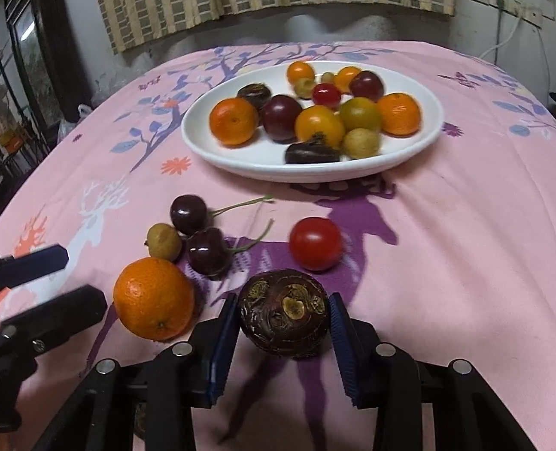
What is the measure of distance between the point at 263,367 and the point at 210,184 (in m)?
0.15

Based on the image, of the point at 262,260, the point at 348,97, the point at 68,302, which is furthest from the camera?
the point at 348,97

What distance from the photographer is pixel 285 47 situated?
17.87 inches

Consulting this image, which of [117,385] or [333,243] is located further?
[333,243]

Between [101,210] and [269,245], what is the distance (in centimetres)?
18.6

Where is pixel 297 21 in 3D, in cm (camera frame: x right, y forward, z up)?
(6.5, 76.8, 76.5)

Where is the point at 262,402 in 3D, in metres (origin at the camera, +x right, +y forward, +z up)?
(-0.008, 0.105, -0.084)

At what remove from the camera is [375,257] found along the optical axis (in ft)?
0.49

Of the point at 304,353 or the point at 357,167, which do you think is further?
the point at 357,167

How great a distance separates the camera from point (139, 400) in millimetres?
61

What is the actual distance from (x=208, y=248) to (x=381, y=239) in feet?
0.34

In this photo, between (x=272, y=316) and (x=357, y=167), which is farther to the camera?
(x=357, y=167)

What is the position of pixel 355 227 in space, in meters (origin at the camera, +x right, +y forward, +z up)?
(0.050, 0.165, -0.001)

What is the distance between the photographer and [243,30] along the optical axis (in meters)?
0.84

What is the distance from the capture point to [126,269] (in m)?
0.12

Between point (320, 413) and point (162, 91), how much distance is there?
53.6 cm

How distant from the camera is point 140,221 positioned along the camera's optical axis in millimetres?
201

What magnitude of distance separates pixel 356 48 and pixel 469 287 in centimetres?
48.1

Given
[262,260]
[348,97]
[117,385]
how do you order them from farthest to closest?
[348,97] → [262,260] → [117,385]

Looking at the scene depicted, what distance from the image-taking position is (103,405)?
4.7cm

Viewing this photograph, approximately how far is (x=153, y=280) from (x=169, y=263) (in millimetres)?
15

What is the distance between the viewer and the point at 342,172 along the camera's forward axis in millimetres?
156

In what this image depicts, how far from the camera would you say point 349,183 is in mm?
193
